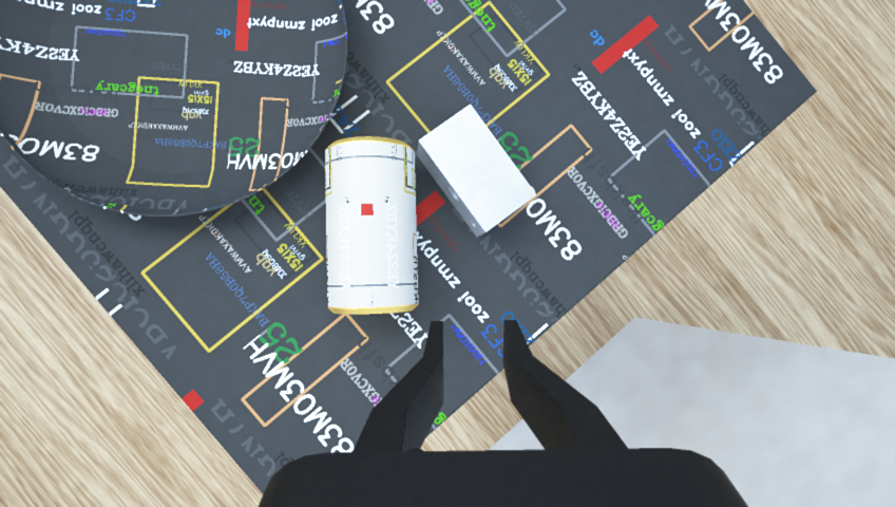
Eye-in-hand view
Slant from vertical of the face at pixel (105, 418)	90°
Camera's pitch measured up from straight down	6°
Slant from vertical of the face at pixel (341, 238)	53°
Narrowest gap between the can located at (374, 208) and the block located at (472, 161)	0.6 cm
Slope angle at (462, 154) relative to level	0°
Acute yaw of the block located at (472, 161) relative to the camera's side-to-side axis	54°
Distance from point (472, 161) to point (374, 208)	8.4 cm
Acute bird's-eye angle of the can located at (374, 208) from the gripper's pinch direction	89°
